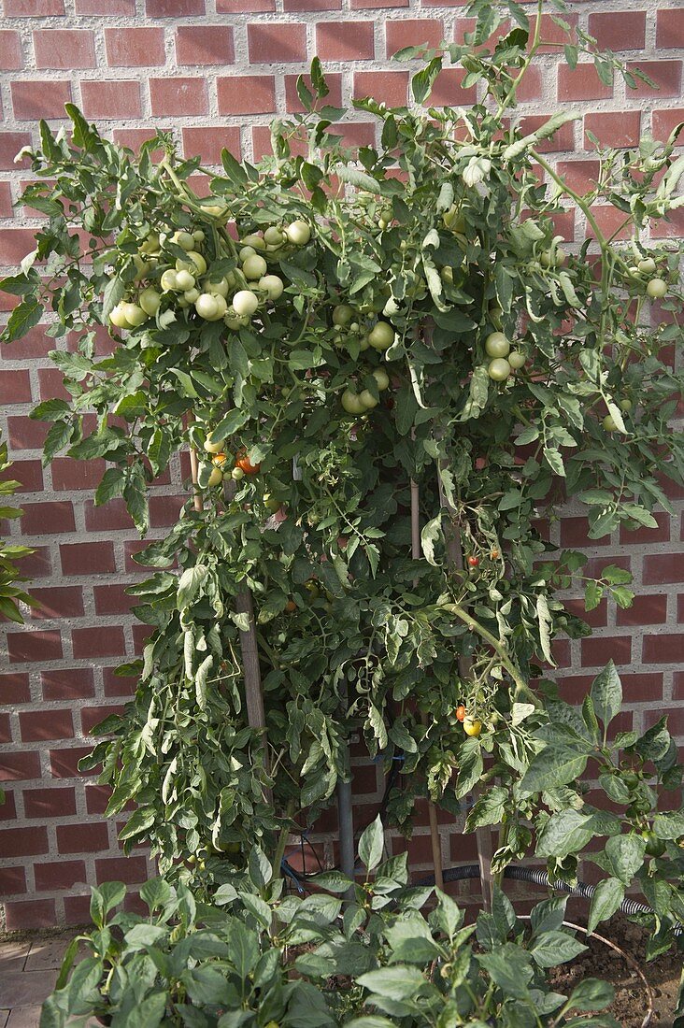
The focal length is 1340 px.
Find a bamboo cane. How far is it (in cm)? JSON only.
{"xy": [422, 716], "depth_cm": 255.6}
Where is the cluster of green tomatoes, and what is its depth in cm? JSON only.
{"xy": [206, 281], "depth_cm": 213.7}
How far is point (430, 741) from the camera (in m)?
2.547
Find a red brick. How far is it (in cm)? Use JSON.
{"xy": [64, 49], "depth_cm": 254.6}
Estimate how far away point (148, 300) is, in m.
2.165
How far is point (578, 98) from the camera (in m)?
2.632
